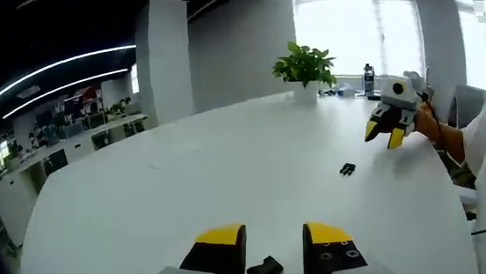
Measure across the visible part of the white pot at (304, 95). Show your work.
True size ≈ 13.2 cm
Edge pixels: (293, 93), (316, 93)
Apparent size = 316 - 293 = 23 px
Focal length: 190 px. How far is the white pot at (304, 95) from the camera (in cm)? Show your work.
Distance from the camera = focal length · true size / apparent size = 190 · 13.2 / 23 = 109.0 cm
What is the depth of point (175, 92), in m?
2.72
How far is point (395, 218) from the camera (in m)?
0.17
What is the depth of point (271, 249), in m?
0.17
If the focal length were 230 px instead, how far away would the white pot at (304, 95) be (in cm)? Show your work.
Distance from the camera = focal length · true size / apparent size = 230 · 13.2 / 23 = 132.0 cm
